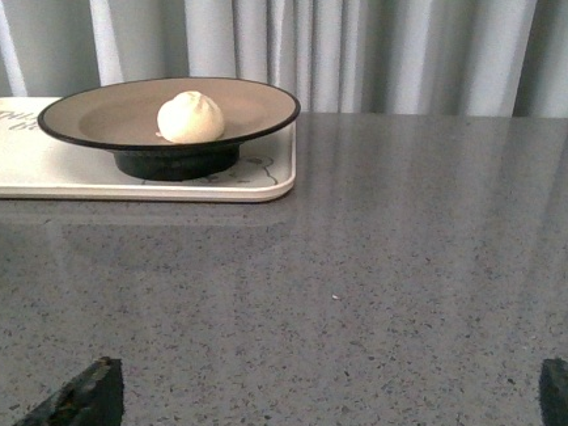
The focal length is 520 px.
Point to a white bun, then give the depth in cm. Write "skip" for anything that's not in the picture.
<190, 118>, 45 centimeters
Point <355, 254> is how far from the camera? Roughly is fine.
Approx. 35 centimeters.
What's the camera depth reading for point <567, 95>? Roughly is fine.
Approx. 66 centimeters.
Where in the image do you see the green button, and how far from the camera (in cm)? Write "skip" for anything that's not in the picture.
skip
